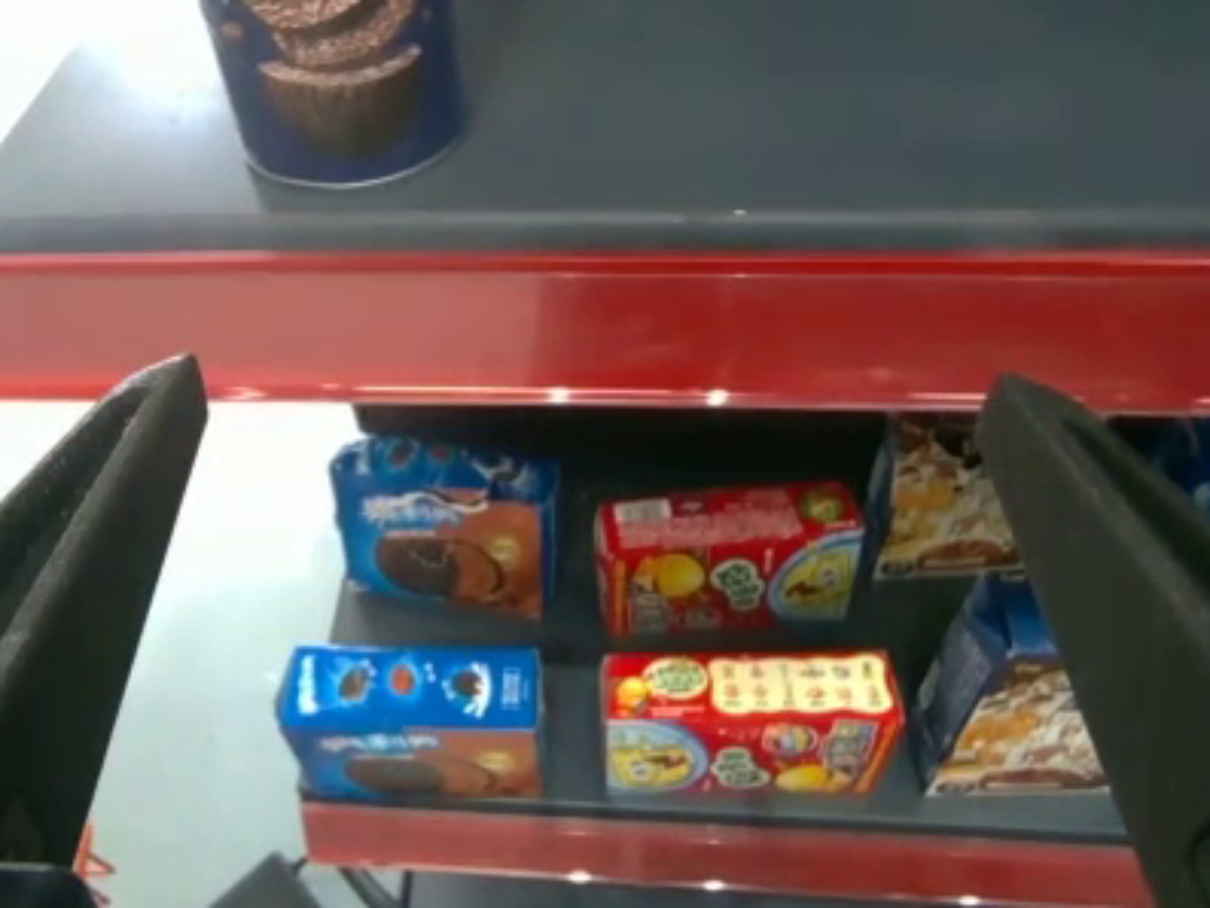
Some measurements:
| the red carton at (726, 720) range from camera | 19.7 inches |
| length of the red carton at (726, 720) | 5.8 inches |
